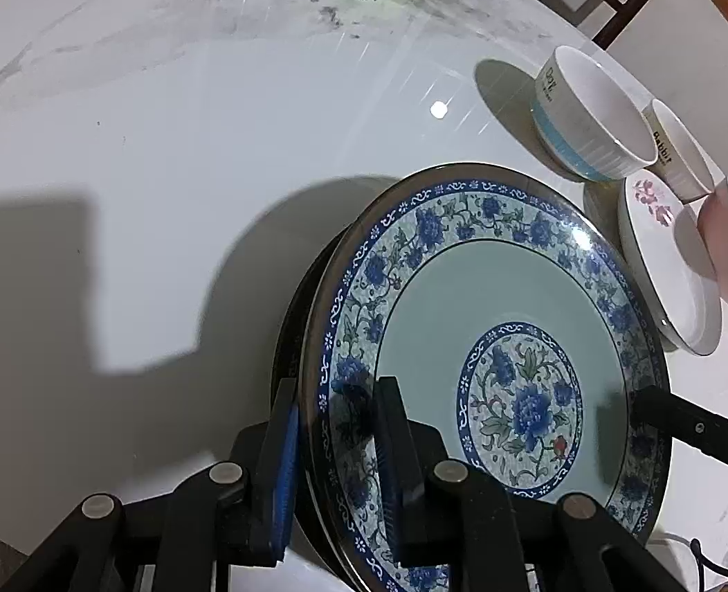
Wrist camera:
What distance separates the spot at pixel <131, 320> from the camera, in inches? A rough figure will do. Reply in plain English.
Answer:
Around 6 inches.
What's the depth to the spot at pixel <290, 469>, in inches? A rough figure will do. Reply in plain English.
Answer:
3 inches.
Which sits closer to the camera, the spot at pixel <201, 504> or the spot at pixel <338, 542>, in this frame? Reply in plain English.
Answer:
I'd say the spot at pixel <201, 504>.
